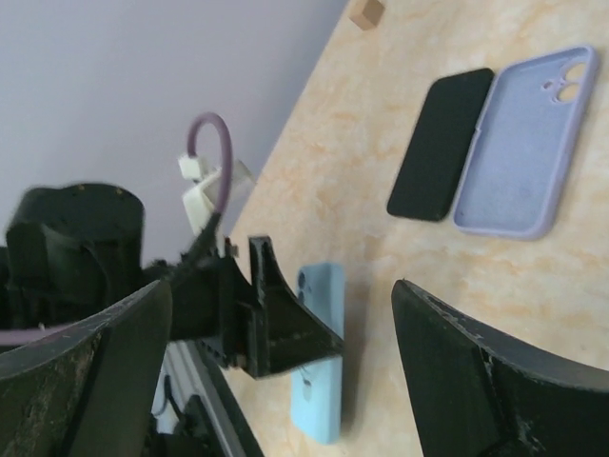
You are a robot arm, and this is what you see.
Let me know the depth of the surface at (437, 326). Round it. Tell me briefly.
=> Seen from the camera, the surface at (437, 326) lies at a depth of 11 centimetres.
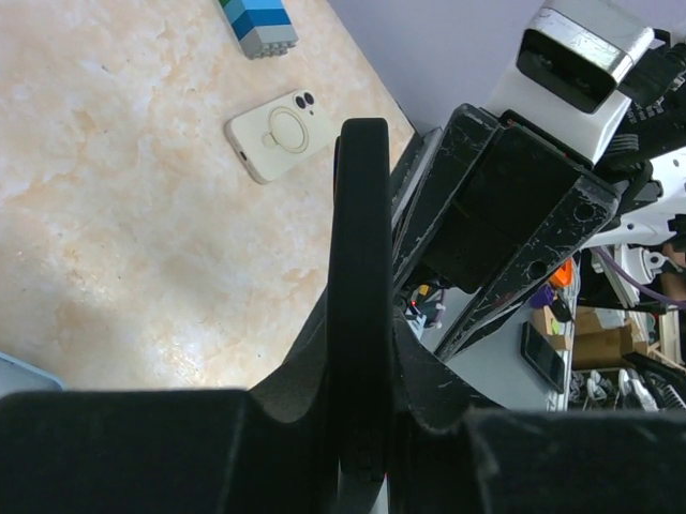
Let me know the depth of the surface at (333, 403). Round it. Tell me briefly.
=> Seen from the camera, the surface at (333, 403) lies at a depth of 8 centimetres.
